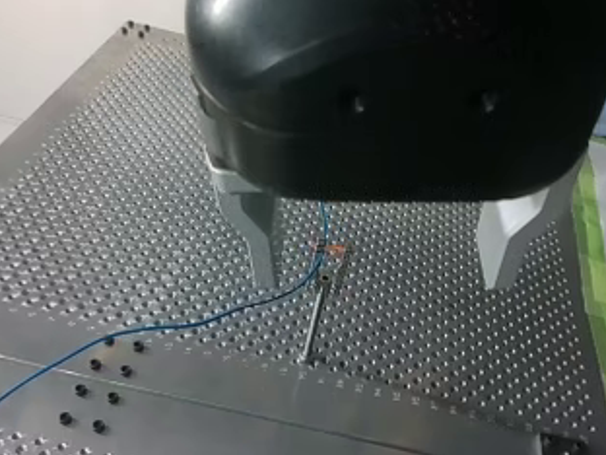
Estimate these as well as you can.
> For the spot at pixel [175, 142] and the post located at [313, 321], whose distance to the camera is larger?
the spot at pixel [175, 142]
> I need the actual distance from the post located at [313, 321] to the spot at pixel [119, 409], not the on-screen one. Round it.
0.20 metres
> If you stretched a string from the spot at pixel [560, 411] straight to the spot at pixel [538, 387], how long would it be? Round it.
0.03 metres
